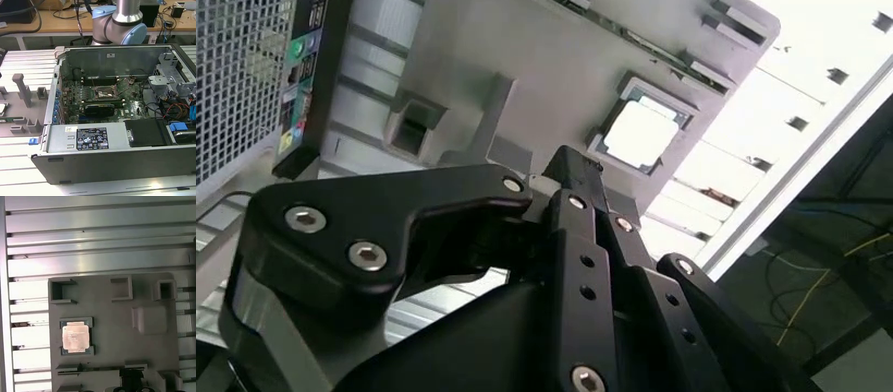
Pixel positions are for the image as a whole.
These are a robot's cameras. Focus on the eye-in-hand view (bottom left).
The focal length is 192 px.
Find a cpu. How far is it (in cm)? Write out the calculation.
Pixel: (76, 335)
Endpoints: (75, 321), (76, 352)
Size in pixels = sqrt((76 - 75)**2 + (352 - 321)**2) = 31 px
Real size ~ 5.0 cm
Depth = focal length * real size / size in pixels = 192 * 5.0 / 31 = 31.0 cm
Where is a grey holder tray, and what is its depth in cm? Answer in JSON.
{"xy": [109, 350], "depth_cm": 32.4}
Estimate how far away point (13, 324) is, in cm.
33.3
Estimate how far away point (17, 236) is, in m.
0.34
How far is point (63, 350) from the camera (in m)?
0.31
